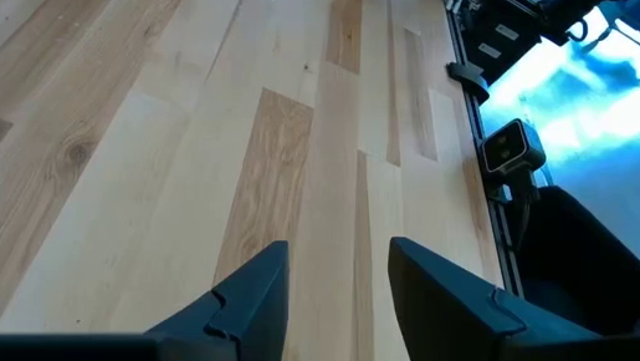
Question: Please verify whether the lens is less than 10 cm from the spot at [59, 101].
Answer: no

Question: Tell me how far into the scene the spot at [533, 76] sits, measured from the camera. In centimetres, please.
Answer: 283.5 cm

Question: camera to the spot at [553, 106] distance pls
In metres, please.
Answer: 2.707 m

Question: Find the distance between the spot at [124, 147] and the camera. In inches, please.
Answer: 9.6 in

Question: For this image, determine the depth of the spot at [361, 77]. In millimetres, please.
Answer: 406 mm

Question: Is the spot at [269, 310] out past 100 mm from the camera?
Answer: no

